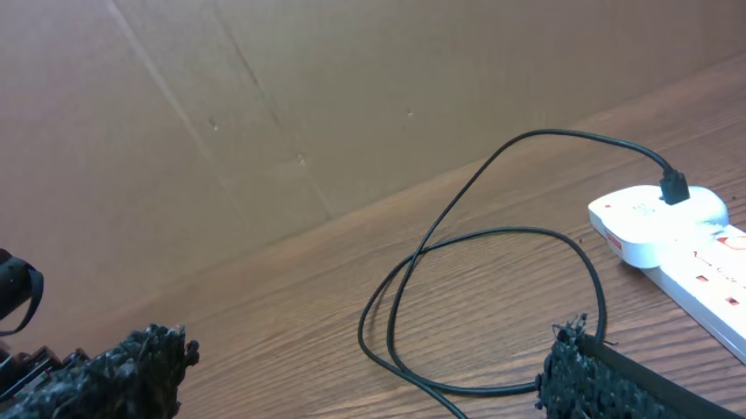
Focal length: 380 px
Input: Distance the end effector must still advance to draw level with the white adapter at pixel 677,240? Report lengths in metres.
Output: About 0.156 m.
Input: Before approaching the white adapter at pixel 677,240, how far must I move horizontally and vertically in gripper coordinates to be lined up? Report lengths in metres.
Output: 0.212 m to the right and 0.056 m down.
